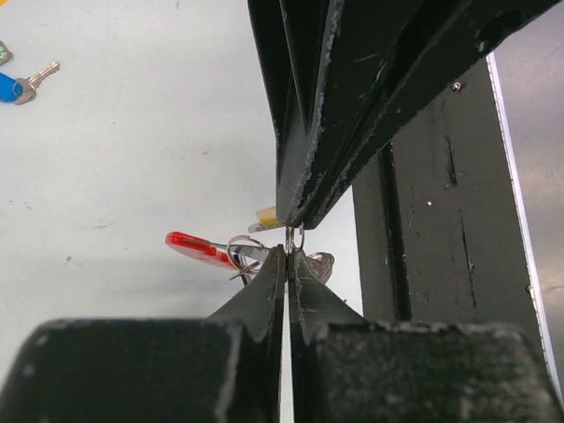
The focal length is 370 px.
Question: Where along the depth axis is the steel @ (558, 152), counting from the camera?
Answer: 14.2 inches

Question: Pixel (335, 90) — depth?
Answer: 3.1 inches

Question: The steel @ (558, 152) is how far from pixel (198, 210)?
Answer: 14.3 inches

